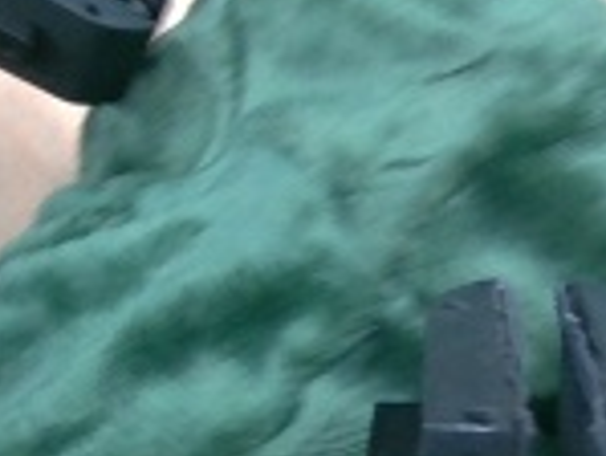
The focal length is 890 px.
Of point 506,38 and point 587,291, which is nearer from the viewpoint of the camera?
point 587,291

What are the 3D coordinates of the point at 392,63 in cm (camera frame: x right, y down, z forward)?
(1.6, -2.8, 15.1)

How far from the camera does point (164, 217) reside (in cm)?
13.8

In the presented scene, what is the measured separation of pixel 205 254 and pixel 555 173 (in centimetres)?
4.8

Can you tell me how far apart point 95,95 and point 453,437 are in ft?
0.439

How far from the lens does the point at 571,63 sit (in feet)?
0.392

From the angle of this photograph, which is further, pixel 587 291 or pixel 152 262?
pixel 152 262

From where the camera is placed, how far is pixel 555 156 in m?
0.113

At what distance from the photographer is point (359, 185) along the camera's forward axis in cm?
12.5

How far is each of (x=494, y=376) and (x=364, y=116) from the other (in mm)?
68

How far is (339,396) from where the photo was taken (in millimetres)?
111

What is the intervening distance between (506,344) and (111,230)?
78 millimetres

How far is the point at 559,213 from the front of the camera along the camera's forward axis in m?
0.111

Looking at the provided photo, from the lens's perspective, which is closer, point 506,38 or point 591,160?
point 591,160

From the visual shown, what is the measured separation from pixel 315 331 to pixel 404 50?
0.059 m

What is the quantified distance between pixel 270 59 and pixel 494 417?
0.107m

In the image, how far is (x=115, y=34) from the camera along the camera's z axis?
0.588 ft

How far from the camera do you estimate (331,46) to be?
0.534 feet

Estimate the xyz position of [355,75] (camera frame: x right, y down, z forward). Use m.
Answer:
(0.010, -0.026, 0.155)

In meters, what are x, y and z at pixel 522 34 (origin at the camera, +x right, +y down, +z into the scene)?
(0.034, -0.030, 0.135)

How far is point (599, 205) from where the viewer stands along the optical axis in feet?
0.351
